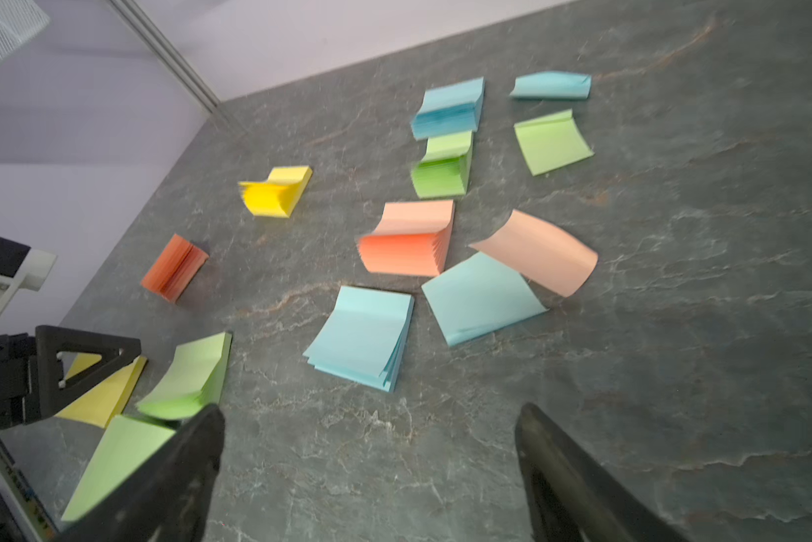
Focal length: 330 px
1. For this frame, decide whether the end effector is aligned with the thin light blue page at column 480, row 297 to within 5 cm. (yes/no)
No
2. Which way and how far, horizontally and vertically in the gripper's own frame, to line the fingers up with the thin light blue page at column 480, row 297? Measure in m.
Right 0.093 m, down 0.077 m
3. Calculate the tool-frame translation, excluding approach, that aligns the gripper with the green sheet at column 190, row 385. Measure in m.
Left 0.185 m, down 0.196 m
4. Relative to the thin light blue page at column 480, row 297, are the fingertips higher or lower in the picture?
Lower
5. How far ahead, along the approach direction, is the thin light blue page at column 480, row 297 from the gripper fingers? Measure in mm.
Approximately 164 mm
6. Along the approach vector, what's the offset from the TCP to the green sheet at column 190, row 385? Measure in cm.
Approximately 18.0 cm
